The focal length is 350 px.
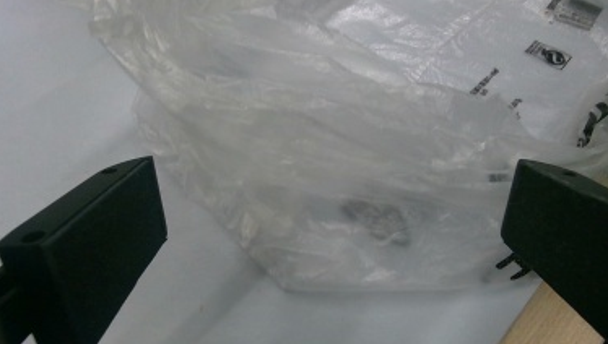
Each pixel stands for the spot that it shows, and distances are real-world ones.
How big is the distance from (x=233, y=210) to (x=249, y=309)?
0.04 m

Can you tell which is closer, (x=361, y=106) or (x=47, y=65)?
(x=361, y=106)

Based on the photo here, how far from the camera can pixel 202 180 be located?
154 mm

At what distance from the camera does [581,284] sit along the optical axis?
0.07 metres

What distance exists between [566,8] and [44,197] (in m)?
0.30

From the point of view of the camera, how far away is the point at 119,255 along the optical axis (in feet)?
0.23

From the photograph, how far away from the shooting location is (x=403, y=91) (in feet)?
0.41

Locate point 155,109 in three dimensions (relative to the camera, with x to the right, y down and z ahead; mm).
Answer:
(-75, -31, 177)

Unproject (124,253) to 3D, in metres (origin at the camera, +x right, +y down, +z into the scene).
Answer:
(-0.038, 0.017, 0.073)

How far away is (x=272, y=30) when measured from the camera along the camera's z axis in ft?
0.45

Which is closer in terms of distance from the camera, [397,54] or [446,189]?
[446,189]

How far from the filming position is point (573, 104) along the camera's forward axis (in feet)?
0.58

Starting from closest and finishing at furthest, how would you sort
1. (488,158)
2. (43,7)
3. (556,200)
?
(556,200)
(488,158)
(43,7)

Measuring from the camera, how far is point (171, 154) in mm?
162

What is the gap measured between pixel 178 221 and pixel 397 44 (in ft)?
0.49

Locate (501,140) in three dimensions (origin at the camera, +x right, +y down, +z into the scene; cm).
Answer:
(6.9, -1.1, 12.3)

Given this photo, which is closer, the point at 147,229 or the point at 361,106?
the point at 147,229

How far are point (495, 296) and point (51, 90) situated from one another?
0.23 metres

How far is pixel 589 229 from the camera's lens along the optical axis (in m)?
0.07

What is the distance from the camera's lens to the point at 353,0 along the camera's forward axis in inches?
8.72

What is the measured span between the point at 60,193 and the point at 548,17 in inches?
11.04

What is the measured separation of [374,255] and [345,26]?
0.458ft

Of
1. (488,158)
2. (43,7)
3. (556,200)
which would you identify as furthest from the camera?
(43,7)
